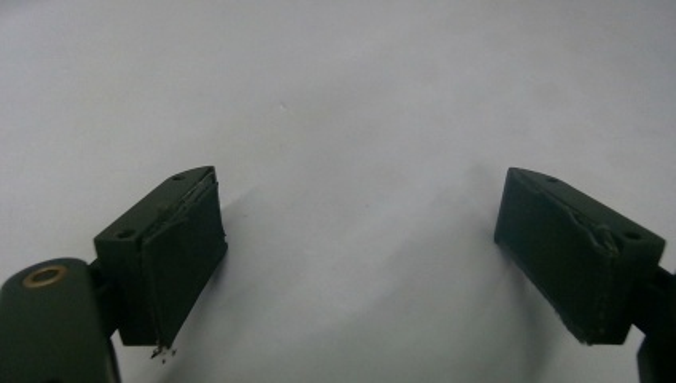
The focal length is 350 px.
For this photo, is pixel x=83, y=48 or pixel x=359, y=337 closer to the camera?
1: pixel x=359, y=337
2: pixel x=83, y=48
Answer: 1
For this photo, is pixel x=428, y=93 or pixel x=507, y=305 closer to the camera?
1: pixel x=428, y=93
2: pixel x=507, y=305
Answer: 2
Between pixel x=238, y=272 and pixel x=359, y=337, how far is it?
1: 1.0 inches
2: 1.5 inches
3: 3.3 inches
4: 2.2 inches
Answer: 2
